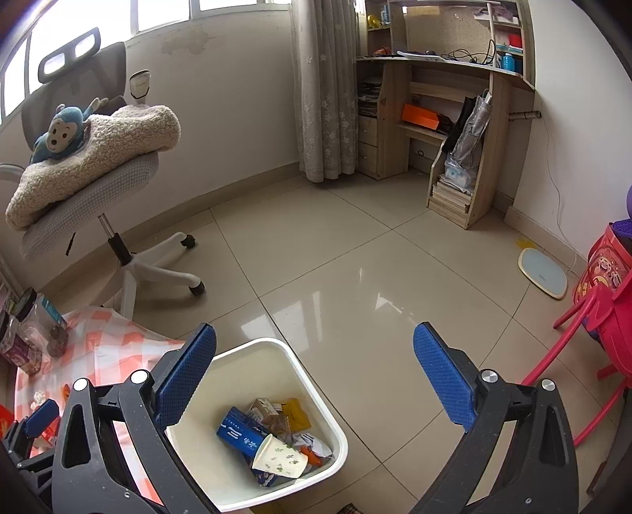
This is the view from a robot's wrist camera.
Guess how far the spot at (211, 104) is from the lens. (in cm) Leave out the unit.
96.6
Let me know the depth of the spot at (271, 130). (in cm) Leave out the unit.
121.9
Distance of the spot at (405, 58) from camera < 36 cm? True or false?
false
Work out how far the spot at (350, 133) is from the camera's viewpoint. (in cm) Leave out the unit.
117.1
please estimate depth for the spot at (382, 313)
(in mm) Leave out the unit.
686
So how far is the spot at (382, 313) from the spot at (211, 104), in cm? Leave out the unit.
121.2
